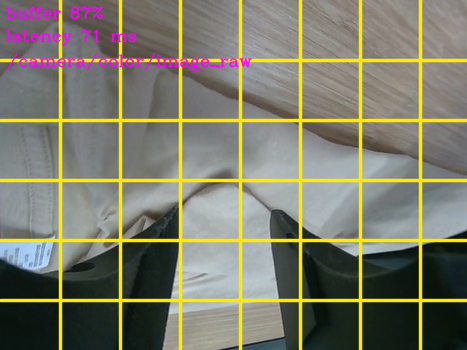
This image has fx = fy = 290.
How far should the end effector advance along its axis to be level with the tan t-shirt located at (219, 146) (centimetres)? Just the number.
2.7

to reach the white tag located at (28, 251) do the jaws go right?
No.

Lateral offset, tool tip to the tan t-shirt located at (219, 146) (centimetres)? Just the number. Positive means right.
-0.4

